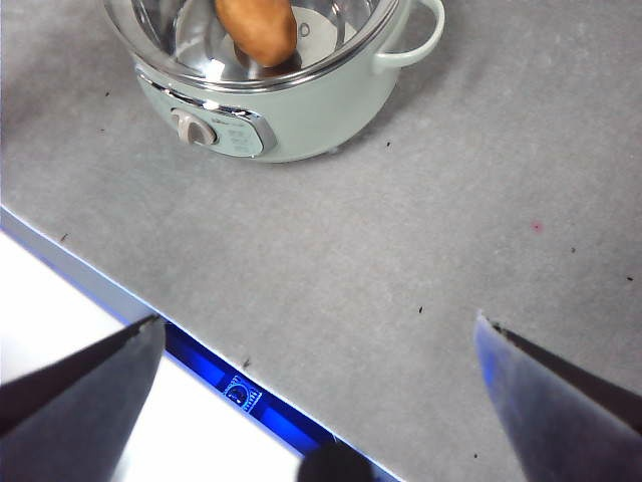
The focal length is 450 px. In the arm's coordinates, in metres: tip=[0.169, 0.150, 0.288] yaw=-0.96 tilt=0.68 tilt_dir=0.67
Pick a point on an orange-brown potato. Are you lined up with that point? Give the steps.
Orange-brown potato: pixel (258, 28)
Where the gripper would land if it went straight down: (340, 365)
Gap right in the image ≈ -0.068 m
Gap up in the image ≈ 0.261 m
Image right, in the arm's axes = (cos(yaw), sin(yaw)) = (cos(-0.96), sin(-0.96)) = (0.574, -0.819)
Image up, in the arm's axes = (-sin(yaw), cos(yaw)) = (0.819, 0.574)
Move = gap right × image right + gap up × image up = -0.068 × (0.574, -0.819) + 0.261 × (0.819, 0.574) = (0.175, 0.206) m
Target = tip + move = (0.169, 0.150) + (0.175, 0.206) = (0.344, 0.356) m
Length of the move = √(0.175² + 0.206²) = 0.270 m
Lined up (within 0.02 m)? 0.270 ≥ 0.02, so no
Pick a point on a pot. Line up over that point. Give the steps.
Pot: pixel (321, 111)
Where the gripper would land if it went straight down: (340, 365)
Gap right in the image ≈ -0.015 m
Gap up in the image ≈ 0.191 m
Image right, in the arm's axes = (cos(yaw), sin(yaw)) = (cos(-0.96), sin(-0.96)) = (0.574, -0.819)
Image up, in the arm's axes = (-sin(yaw), cos(yaw)) = (0.819, 0.574)
Move = gap right × image right + gap up × image up = -0.015 × (0.574, -0.819) + 0.191 × (0.819, 0.574) = (0.148, 0.122) m
Target = tip + move = (0.169, 0.150) + (0.148, 0.122) = (0.317, 0.272) m
Length of the move = √(0.148² + 0.122²) = 0.192 m
Lined up to begin with (within 0.02 m)? 0.192 ≥ 0.02, so no
